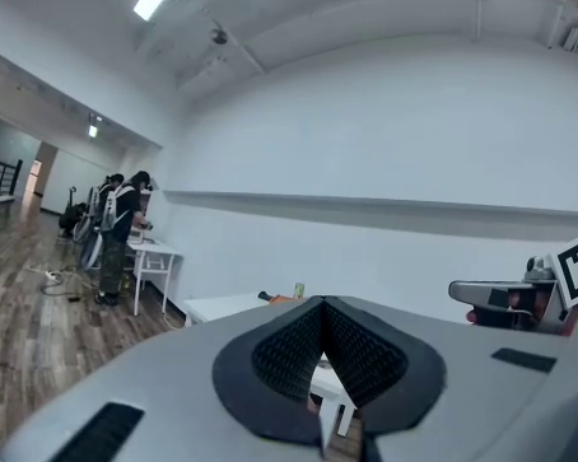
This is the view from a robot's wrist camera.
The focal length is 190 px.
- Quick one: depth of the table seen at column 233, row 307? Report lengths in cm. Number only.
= 99.2
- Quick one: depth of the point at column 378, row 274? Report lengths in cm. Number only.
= 107.8
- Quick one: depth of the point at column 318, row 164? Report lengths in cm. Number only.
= 124.2
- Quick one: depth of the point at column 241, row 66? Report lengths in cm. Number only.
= 188.9
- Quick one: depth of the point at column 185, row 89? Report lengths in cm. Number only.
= 244.1
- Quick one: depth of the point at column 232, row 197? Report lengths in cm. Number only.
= 190.0
